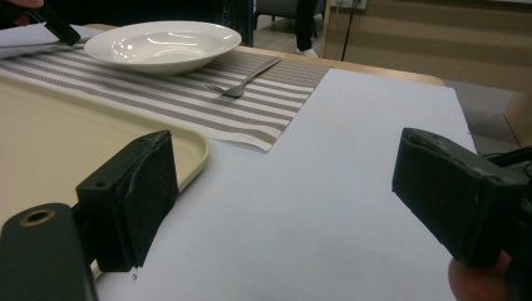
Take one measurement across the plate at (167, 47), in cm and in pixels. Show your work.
Actual span ≈ 19.2 cm
Edges: (84, 48), (232, 48)
Span in the image = 232 − 84 = 148 px
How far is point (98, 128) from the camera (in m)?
0.258
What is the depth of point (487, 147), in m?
1.559
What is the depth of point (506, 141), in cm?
160.7
